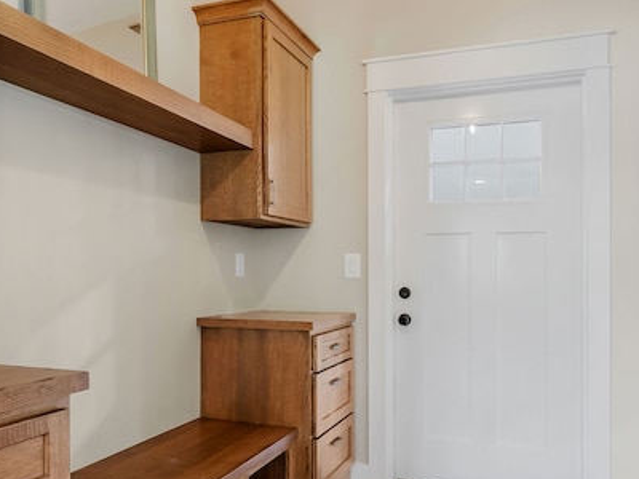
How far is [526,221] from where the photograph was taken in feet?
9.10

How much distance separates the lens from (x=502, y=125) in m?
2.87

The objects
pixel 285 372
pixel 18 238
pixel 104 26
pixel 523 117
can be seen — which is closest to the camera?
pixel 18 238

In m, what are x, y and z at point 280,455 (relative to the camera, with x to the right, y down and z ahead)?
(-0.16, 0.88, 2.29)

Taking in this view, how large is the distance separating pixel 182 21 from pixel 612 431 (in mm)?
2562

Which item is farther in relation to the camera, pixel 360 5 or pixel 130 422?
pixel 360 5

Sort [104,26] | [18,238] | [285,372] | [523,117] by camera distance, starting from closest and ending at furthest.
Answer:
[18,238], [104,26], [285,372], [523,117]

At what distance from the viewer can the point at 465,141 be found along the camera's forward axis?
2917 mm

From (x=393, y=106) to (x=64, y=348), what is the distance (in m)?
1.99

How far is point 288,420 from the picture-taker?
2.35m

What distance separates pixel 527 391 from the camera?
2736 millimetres

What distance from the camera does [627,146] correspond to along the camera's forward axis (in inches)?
102

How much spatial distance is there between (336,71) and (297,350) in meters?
1.51

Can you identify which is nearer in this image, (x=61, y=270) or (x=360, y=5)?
(x=61, y=270)

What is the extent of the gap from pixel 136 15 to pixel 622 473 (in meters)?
2.73

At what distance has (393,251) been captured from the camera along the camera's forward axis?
2.97 meters

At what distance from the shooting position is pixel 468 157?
9.52ft

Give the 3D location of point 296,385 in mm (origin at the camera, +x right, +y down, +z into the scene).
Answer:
(-96, 602, 2348)

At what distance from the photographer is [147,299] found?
219cm

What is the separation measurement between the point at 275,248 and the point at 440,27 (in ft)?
4.45

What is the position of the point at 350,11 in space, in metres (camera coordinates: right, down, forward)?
(0.16, -1.16, 3.06)

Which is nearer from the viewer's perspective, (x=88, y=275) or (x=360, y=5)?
(x=88, y=275)

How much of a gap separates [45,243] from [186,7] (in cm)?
131
